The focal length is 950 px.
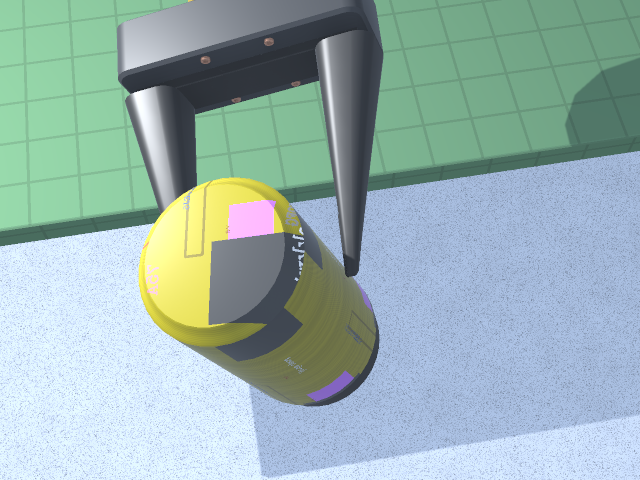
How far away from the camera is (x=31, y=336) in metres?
1.564

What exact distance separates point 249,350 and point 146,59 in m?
0.178

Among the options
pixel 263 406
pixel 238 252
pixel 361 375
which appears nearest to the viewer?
pixel 238 252

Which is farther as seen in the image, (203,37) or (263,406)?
(263,406)

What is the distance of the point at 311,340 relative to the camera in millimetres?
402

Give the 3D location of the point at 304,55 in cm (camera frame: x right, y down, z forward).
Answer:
(-0.8, -9.1, 47.3)

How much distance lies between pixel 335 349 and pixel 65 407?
117.5 centimetres

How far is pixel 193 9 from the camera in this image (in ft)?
1.584

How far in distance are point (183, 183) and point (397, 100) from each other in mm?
464

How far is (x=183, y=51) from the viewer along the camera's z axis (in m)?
0.475

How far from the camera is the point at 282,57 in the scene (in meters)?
0.473

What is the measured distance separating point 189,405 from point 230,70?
109.5 cm

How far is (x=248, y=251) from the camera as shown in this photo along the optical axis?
14.73 inches

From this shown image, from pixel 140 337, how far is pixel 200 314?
1.223 meters

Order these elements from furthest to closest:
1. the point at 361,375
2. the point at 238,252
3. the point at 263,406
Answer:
1. the point at 263,406
2. the point at 361,375
3. the point at 238,252

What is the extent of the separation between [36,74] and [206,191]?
58.9 centimetres

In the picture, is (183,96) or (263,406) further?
(263,406)

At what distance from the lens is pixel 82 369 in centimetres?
153.6

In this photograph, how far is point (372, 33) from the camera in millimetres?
475

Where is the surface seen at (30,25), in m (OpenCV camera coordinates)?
(-0.287, -0.212, 0.945)

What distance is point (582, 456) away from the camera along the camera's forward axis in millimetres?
1464

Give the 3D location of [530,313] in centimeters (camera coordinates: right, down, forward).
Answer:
(34.8, 12.1, 157.7)
